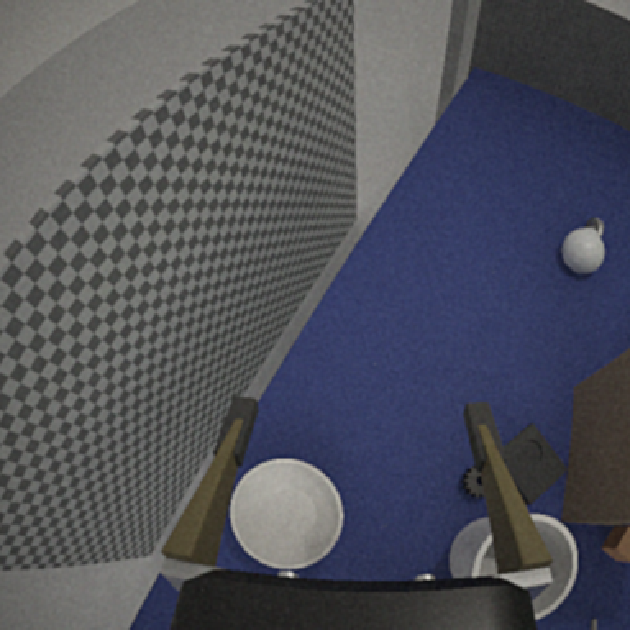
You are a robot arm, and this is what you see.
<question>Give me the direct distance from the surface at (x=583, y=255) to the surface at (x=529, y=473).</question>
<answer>0.252 metres.</answer>
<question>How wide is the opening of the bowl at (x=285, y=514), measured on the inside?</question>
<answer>0.091 metres.</answer>
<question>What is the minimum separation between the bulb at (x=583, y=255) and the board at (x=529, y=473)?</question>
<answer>0.197 metres.</answer>
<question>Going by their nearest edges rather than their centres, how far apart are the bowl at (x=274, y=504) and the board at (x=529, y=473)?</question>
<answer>0.147 metres.</answer>
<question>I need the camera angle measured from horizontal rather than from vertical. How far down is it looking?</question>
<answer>62°.</answer>
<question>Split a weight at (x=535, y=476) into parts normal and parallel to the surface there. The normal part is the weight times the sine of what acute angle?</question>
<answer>90°.</answer>
